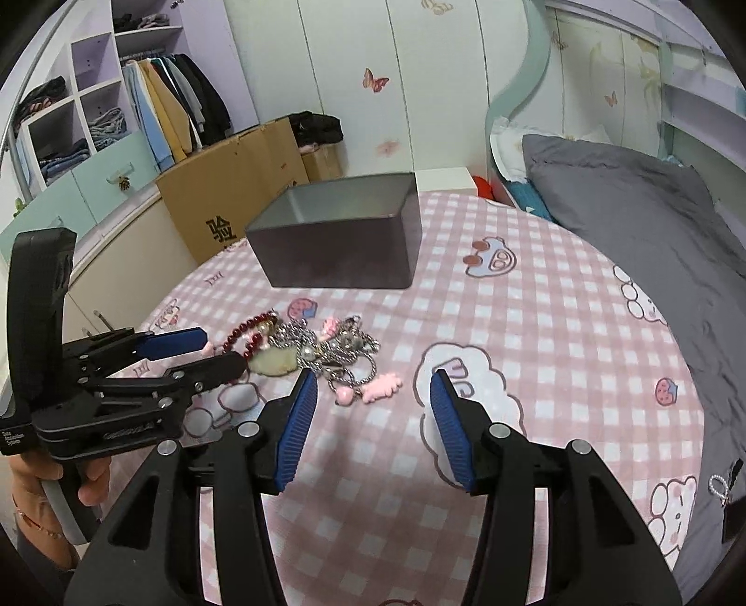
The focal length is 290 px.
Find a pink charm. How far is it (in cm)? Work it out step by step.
Pixel: (387, 383)
Opposite edges: (362, 392), (402, 380)
Size in pixels = sqrt((402 - 362)^2 + (392 - 380)^2) = 42 px
True size: about 2.5 cm
Distance = focal length * true size / size in pixels = 290 * 2.5 / 42 = 17.3 cm
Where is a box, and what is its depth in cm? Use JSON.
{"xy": [221, 188], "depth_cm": 74.2}
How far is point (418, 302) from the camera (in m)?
0.222
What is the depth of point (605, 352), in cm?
15.0
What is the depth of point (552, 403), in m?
0.139
